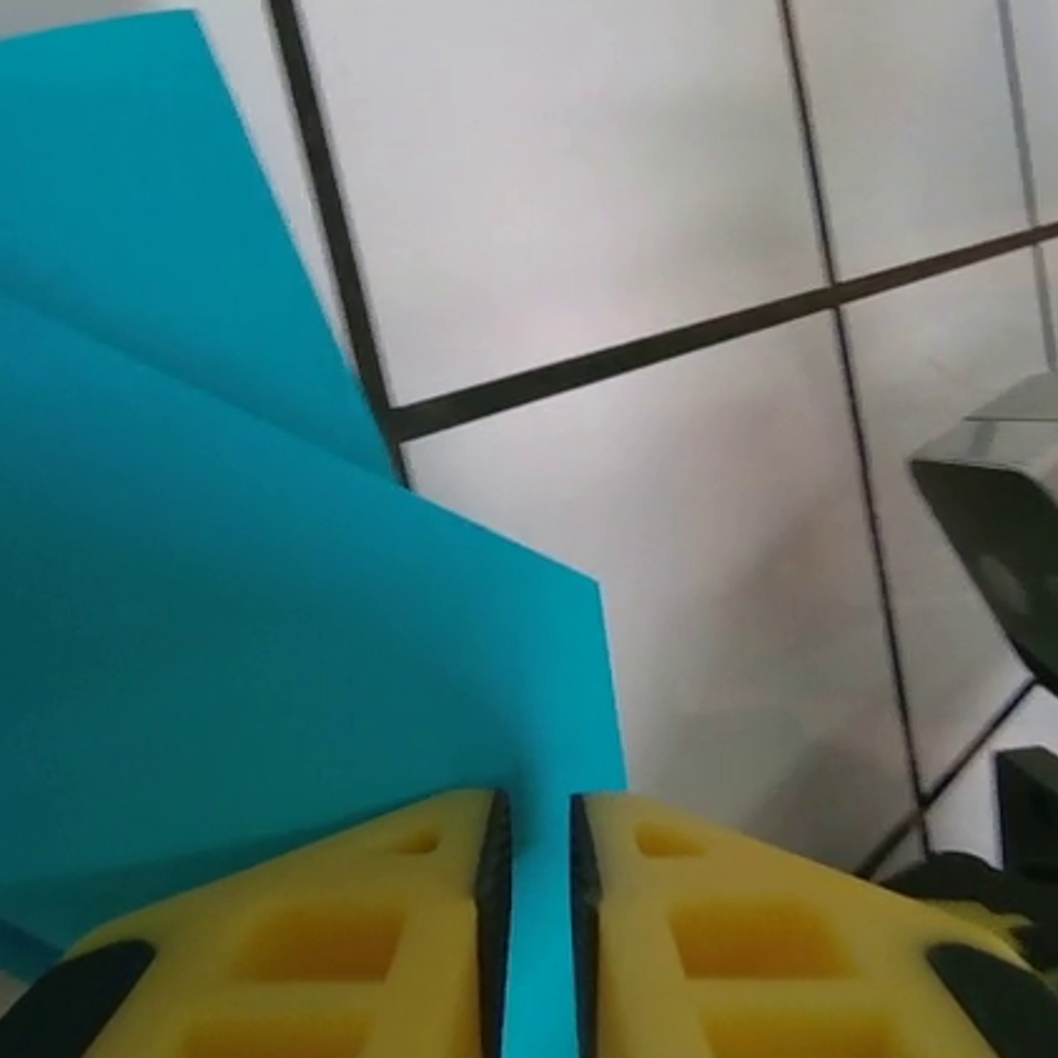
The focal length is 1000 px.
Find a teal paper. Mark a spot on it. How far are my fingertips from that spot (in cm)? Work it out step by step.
Where the fingertips would meet: at (541, 835), depth ≈ 9.4 cm
Teal paper: at (89, 643), depth ≈ 7.5 cm
Forward = object depth − fingertip depth = 7.5 − 9.4 = -1.9 cm
Right of the fingertips ≈ -3.5 cm
Down from the fingertips ≈ -2.1 cm
Total distance = √(forward² + right² + down²) = √((-1.9)² + (-3.5)² + (-2.1)²) = 4.5 cm
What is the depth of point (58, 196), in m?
0.082
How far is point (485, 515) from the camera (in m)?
0.118
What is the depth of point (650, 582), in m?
0.139
